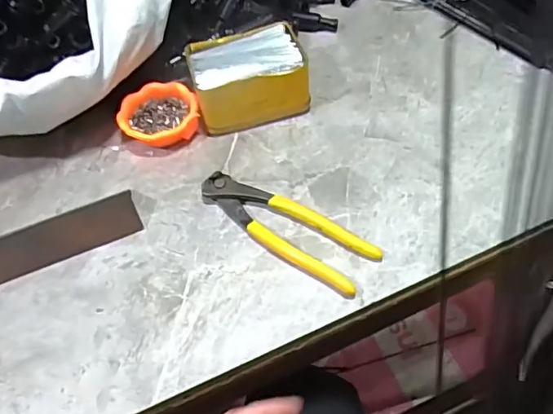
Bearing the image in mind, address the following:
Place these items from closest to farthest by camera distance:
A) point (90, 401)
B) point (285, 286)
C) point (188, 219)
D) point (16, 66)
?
point (90, 401) → point (285, 286) → point (188, 219) → point (16, 66)

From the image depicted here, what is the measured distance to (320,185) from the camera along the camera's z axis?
0.479 metres

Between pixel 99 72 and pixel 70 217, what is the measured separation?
0.438ft

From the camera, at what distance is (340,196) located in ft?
1.541

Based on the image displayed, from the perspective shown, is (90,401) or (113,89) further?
(113,89)

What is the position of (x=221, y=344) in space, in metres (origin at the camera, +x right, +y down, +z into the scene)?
(-0.041, 0.102, 0.393)

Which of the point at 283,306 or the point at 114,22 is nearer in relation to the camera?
the point at 283,306

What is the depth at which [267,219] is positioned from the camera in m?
0.459

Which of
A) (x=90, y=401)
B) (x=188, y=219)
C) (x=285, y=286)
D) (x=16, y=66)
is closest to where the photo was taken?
(x=90, y=401)

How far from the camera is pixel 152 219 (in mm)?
471

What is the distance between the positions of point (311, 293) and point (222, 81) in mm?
222

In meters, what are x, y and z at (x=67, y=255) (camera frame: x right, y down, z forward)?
(-0.180, 0.042, 0.454)

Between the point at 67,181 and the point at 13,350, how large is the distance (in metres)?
0.168

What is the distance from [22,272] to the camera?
17.66 inches

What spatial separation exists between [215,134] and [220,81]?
0.183 ft

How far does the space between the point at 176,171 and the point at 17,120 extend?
0.146 m

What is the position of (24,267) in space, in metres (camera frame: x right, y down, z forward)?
(-0.215, 0.052, 0.449)

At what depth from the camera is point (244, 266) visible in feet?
1.419

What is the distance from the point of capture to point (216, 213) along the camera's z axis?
1.542 ft

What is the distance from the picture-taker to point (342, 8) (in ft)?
2.140

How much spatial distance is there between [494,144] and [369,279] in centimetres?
19.6

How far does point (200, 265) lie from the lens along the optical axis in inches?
17.19
